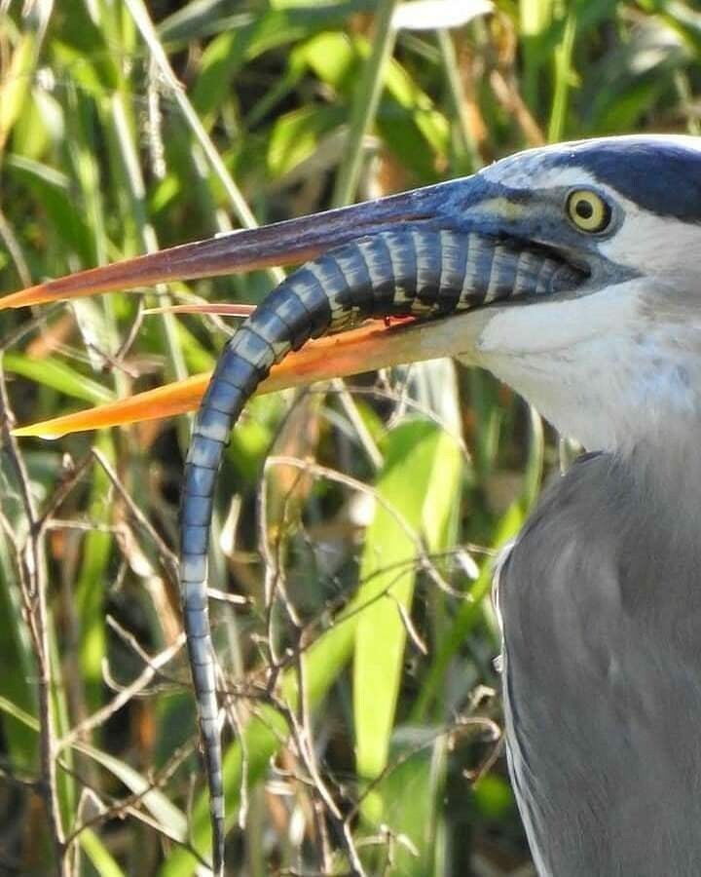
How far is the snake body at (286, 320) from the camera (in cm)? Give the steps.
Endpoints: (586, 270), (216, 872)
Physical size ~ 19.6 cm
Size in pixels = sqrt((586 - 216)**2 + (872 - 270)**2) = 707 px
Focal length ~ 18430 px
Distance from the camera = focal length * physical size / size in pixels = 18430 * 19.6 / 707 = 510.9 cm
